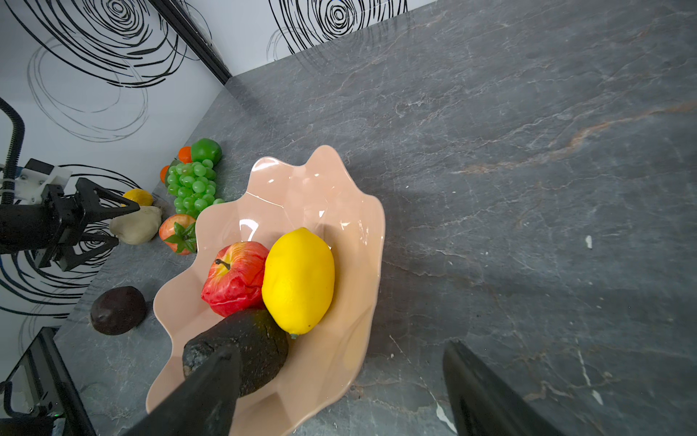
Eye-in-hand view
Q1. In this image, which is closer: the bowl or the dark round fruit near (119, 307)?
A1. The bowl.

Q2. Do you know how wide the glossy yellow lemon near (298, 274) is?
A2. 2.3 inches.

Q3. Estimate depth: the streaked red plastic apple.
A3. 8.2 inches.

